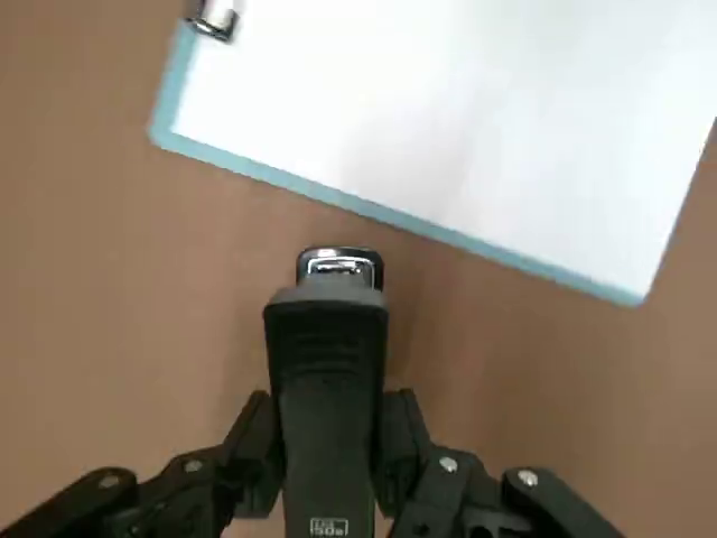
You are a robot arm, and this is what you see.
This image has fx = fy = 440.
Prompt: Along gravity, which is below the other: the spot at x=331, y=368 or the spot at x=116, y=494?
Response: The spot at x=331, y=368

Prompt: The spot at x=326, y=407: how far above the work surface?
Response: 13.8 centimetres

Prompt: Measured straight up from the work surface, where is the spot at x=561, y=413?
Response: 0.0 centimetres

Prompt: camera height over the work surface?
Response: 25.0 centimetres

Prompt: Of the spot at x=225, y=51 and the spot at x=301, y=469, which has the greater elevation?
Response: The spot at x=301, y=469

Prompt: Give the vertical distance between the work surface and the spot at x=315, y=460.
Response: 13.3 centimetres

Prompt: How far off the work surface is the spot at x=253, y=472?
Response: 14.8 centimetres

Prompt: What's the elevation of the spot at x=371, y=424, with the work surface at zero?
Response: 13.6 centimetres

